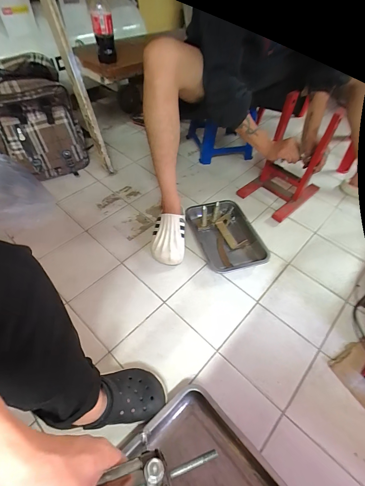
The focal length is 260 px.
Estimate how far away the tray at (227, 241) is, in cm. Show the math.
Endpoints: (210, 203), (242, 268)
Real span: about 26.0 cm
Span in the image = sqrt((242 - 210)^2 + (268 - 203)^2) = 72 px
Distance from the camera = focal length * real span / span in the image = 260 * 26.0 / 72 = 93.9 cm
